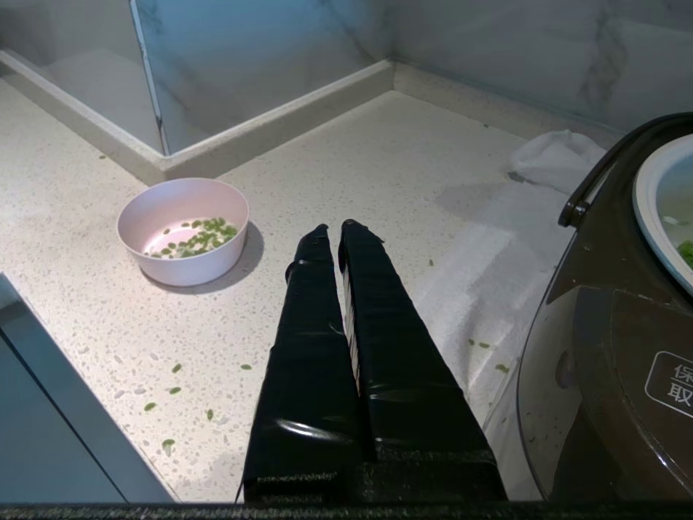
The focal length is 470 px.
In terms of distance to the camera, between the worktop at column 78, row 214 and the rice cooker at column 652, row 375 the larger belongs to the worktop.
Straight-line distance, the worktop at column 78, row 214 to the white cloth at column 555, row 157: 52.0 cm.
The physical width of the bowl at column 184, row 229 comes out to 11.6 cm.
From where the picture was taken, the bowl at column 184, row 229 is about 47.2 cm away.
